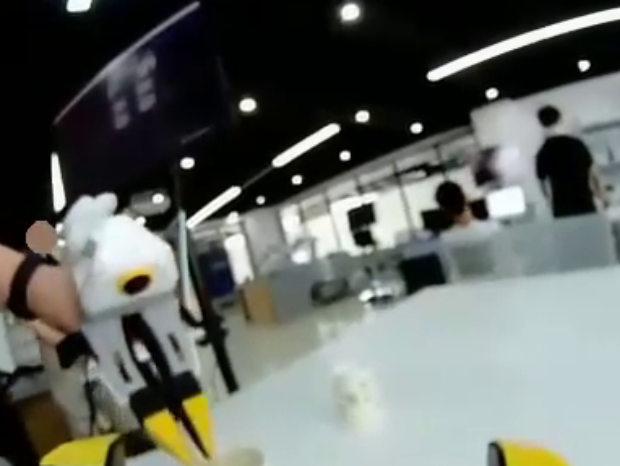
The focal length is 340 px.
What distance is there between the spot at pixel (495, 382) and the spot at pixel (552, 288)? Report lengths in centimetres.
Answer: About 54.8 centimetres apart.
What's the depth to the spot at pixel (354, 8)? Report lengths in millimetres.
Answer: Depth: 2168 millimetres.
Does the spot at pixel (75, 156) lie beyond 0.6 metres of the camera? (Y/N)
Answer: Y
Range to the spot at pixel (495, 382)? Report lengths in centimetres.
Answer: I'd estimate 41.4 centimetres.
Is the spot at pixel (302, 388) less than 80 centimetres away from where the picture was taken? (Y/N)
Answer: Y
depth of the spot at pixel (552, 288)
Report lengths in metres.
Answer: 0.778 metres, roughly.
